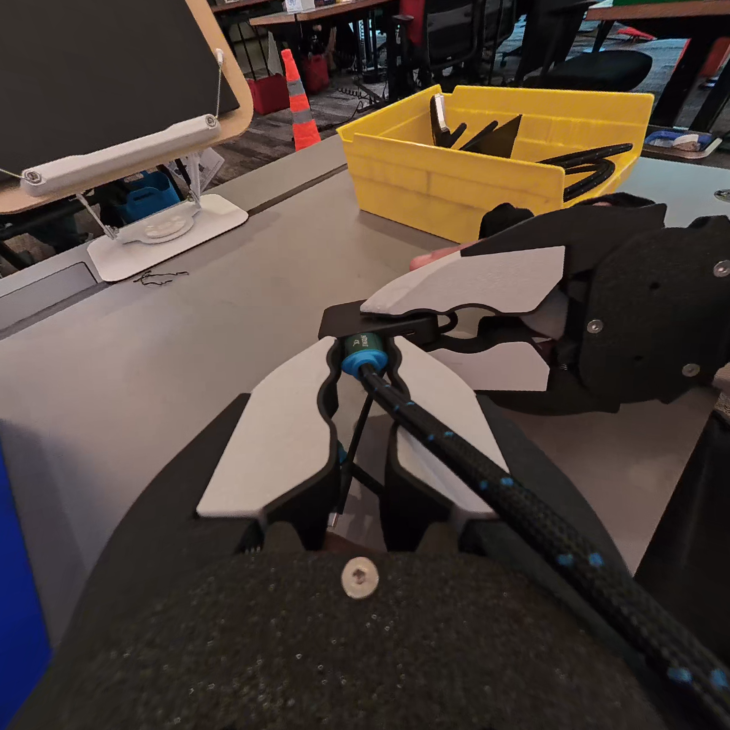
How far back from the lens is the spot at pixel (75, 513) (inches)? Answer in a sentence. In camera coordinates, the spot at pixel (75, 513) has a depth of 8.8 inches.
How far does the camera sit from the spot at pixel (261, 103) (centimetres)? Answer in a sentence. In this image, the depth of the spot at pixel (261, 103) is roughly 352.3 centimetres.
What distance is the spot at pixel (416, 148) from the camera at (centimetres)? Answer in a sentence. The camera sees the spot at pixel (416, 148) at a depth of 32.5 centimetres.
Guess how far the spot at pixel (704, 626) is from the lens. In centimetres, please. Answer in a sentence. The estimated depth of the spot at pixel (704, 626) from the camera is 19.8 centimetres.
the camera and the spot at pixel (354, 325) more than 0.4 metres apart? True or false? false
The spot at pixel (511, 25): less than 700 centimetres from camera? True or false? true
